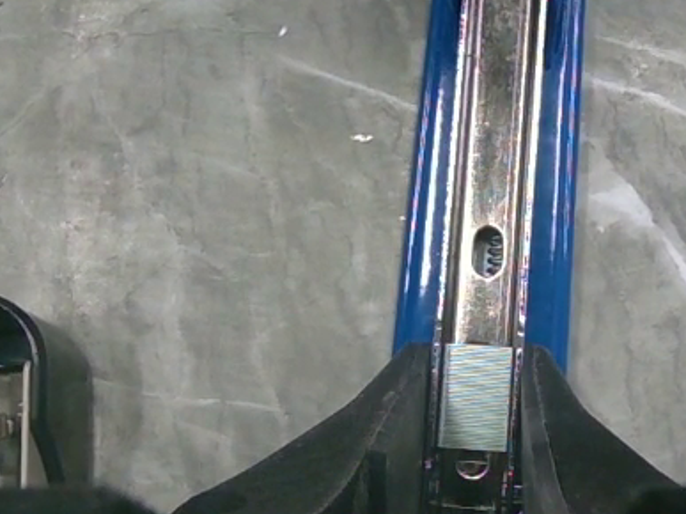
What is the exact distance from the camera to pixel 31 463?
141 millimetres

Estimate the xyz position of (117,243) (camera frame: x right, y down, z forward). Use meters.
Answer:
(-0.045, -0.003, 0.172)

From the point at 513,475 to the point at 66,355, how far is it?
89 millimetres

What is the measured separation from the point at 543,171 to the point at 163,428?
0.308 feet

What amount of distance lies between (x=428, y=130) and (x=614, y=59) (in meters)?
0.052

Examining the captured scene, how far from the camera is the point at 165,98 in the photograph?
17.6 centimetres

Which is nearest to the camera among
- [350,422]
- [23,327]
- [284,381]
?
[350,422]

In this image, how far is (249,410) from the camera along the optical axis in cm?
16.6

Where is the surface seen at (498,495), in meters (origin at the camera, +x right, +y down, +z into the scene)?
(0.030, 0.046, 0.145)

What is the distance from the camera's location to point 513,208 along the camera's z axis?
153 mm

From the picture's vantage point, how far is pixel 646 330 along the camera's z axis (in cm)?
16.4

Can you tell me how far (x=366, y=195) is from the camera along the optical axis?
6.75 inches

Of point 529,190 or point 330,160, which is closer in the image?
point 529,190

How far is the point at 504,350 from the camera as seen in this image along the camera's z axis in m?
0.149

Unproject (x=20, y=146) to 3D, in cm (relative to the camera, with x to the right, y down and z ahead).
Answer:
(-6.5, -2.3, 17.6)

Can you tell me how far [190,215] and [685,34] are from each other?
0.122m

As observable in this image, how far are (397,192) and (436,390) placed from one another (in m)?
0.046

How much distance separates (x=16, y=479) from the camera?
0.140 metres

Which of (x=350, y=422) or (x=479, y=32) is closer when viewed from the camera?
(x=350, y=422)

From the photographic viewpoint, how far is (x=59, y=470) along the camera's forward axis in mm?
148

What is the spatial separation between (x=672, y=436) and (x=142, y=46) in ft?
0.473

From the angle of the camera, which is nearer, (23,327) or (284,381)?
(23,327)

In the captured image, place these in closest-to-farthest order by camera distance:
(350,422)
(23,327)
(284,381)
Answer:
(350,422) < (23,327) < (284,381)
